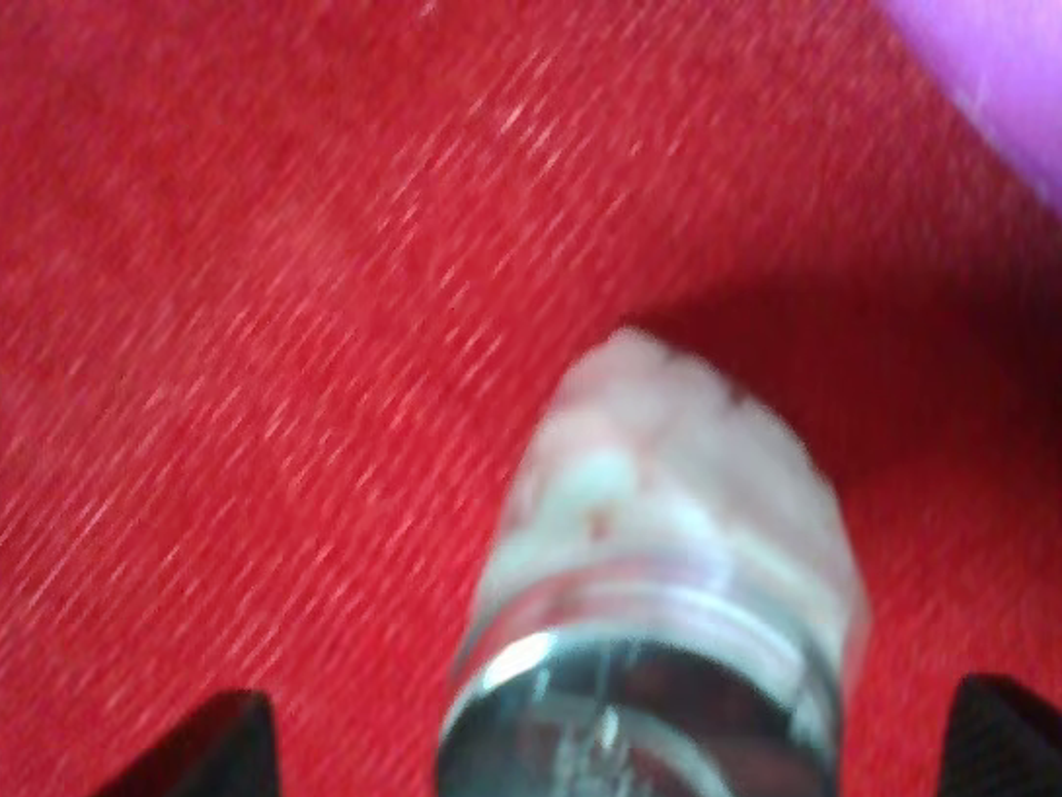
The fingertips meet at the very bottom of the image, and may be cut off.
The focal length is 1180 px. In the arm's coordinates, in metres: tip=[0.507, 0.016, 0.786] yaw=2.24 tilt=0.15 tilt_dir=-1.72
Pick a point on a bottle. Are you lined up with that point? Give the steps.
Bottle: at (638, 778)
Going straight down, the gripper lands at: (633, 569)
Error right in the image ~ 0.005 m
Error up in the image ~ 0.019 m, ignoring height (the point only appears below the landing spot because of the viewpoint)
Image right, in the arm's axes = (cos(yaw), sin(yaw)) = (cos(2.24), sin(2.24)) = (-0.620, 0.784)
Image up, in the arm's axes = (-sin(yaw), cos(yaw)) = (-0.784, -0.620)
Move = error right * image right + error up * image up = 0.005 * (-0.620, 0.784) + 0.019 * (-0.784, -0.620) = (-0.018, -0.008) m
Goal = tip + move = (0.507, 0.016) + (-0.018, -0.008) = (0.489, 0.008) m
Length of the move = sqrt((-0.018)**2 + (-0.008)**2) = 0.01970 m
Lined up (within 0.02 m)? 0.01970 < 0.02, so yes
